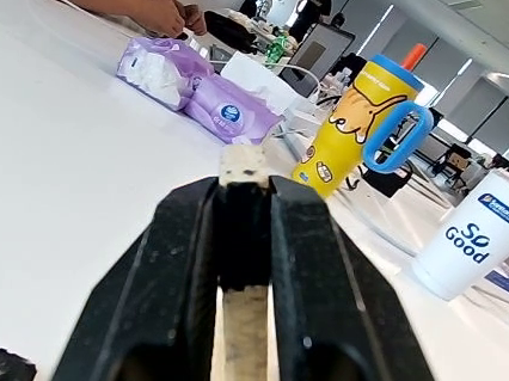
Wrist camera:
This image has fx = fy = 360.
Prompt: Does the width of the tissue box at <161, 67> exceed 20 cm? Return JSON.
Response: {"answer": false}

